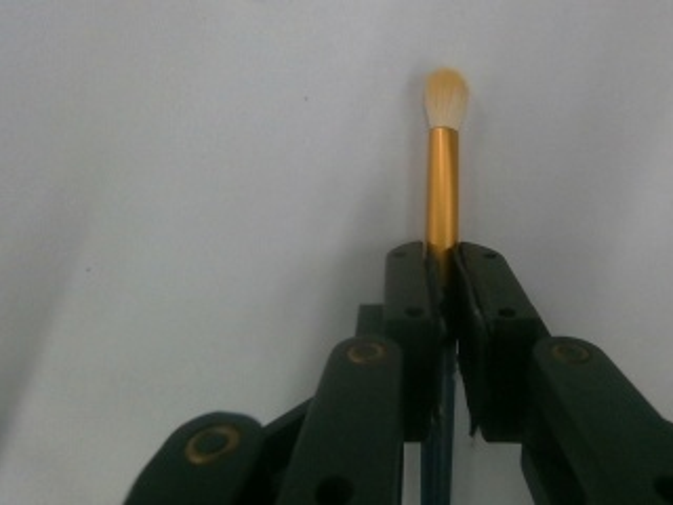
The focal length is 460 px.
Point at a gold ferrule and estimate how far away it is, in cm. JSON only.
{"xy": [442, 135], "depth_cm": 9.8}
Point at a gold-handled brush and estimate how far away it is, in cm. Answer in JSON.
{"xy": [446, 87], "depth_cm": 10.2}
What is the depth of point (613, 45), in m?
0.111
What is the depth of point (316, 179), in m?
0.105
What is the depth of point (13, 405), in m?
0.099
